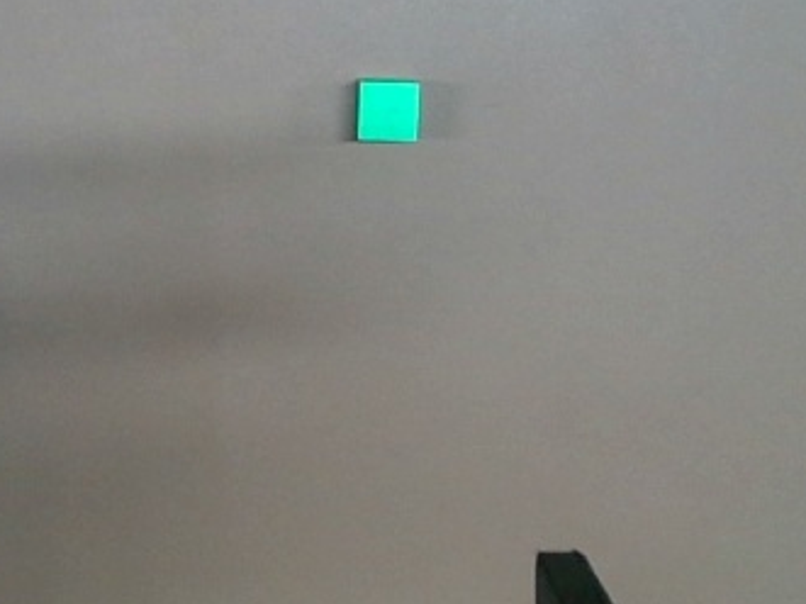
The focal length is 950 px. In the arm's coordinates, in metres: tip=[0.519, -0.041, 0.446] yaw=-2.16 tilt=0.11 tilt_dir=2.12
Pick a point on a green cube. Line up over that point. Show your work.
Green cube: at (388, 110)
Going straight down, the gripper lands at: (329, 172)
Gap right in the picture ≈ 0.036 m
Gap up in the picture ≈ 0.042 m
Picture right, in the arm's axes = (cos(yaw), sin(yaw)) = (cos(-2.16), sin(-2.16)) = (-0.556, -0.831)
Picture up, in the arm's axes = (-sin(yaw), cos(yaw)) = (0.831, -0.556)
Move = gap right × picture right + gap up × picture up = 0.036 × (-0.556, -0.831) + 0.042 × (0.831, -0.556) = (0.015, -0.053) m
Target = tip + move = (0.519, -0.041) + (0.015, -0.053) = (0.534, -0.094) m
Distance to move = √(0.015² + (-0.053)²) = 0.055 m
Lined up before moving (within 0.02 m)? 0.055 ≥ 0.02, so no
